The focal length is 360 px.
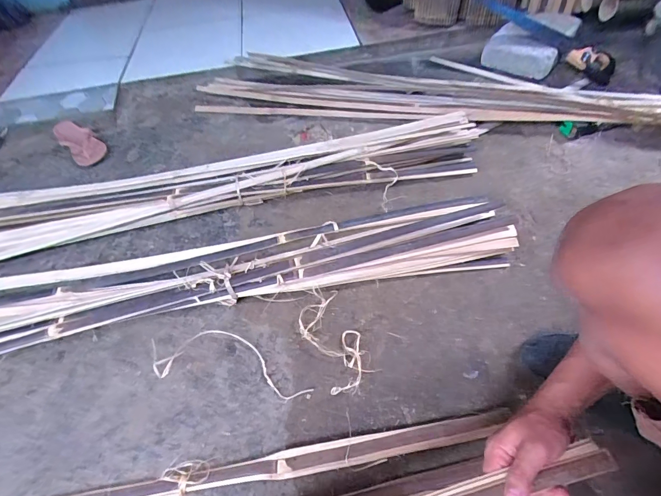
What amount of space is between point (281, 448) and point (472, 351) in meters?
0.347

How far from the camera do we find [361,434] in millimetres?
541

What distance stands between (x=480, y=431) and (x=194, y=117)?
1.083m

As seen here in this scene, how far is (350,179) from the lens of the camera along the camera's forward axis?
2.803ft

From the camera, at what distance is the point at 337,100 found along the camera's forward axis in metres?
1.071

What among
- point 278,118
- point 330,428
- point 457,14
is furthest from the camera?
point 457,14

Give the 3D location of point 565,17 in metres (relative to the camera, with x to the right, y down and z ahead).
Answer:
(0.784, -0.768, 1.188)

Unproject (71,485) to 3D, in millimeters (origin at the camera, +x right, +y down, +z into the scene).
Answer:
(-385, 352, 529)

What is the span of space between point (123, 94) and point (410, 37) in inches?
39.21

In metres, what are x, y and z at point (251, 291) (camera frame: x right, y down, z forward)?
(-0.150, 0.082, 0.681)

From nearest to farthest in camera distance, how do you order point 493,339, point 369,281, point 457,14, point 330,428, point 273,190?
1. point 330,428
2. point 493,339
3. point 369,281
4. point 273,190
5. point 457,14

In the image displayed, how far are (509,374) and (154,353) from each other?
2.000ft

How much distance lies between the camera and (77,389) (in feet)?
2.019

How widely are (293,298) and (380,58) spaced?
0.997 meters

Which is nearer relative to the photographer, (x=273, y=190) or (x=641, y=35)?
(x=273, y=190)

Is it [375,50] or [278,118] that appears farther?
[375,50]

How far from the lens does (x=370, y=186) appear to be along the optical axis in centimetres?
85.5

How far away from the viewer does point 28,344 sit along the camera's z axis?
647mm

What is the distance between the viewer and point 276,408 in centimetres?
57.5

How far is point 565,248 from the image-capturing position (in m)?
0.260

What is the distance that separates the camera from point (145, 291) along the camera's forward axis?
681mm

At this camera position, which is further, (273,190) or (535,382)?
(273,190)

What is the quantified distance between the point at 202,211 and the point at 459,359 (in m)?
0.636
